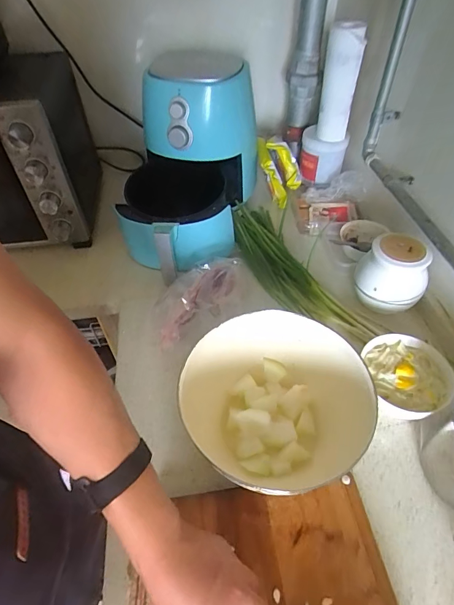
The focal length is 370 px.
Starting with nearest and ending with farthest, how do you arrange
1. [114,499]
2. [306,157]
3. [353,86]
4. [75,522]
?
[114,499], [75,522], [353,86], [306,157]

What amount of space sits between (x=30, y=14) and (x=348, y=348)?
99.1 centimetres

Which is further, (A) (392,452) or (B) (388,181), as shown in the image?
(B) (388,181)

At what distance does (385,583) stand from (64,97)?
1.205 m

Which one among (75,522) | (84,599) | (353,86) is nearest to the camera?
(75,522)

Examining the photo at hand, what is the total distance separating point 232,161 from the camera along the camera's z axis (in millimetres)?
849

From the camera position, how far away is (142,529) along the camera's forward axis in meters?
0.345

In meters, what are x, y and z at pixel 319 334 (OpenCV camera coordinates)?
(0.142, 0.048, 0.561)

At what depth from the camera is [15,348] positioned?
28.1 cm

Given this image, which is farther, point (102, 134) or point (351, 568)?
point (102, 134)

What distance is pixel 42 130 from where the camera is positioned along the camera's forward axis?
0.669 meters

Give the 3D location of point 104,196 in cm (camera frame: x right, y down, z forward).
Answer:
(-37.3, -32.3, 112.2)

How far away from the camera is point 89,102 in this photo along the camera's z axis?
1018 millimetres

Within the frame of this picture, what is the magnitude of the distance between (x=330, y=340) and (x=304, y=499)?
0.220 metres

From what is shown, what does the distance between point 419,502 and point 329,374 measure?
0.206m

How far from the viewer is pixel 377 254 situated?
2.213 ft

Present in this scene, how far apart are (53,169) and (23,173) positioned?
6.2 centimetres

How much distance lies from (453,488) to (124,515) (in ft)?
1.392

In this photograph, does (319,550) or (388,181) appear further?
(388,181)

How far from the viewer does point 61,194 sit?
764 millimetres

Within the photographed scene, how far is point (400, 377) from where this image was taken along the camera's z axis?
1.880 feet

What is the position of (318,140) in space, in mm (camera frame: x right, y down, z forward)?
(234, -416, 943)

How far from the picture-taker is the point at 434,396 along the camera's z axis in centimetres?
55.0
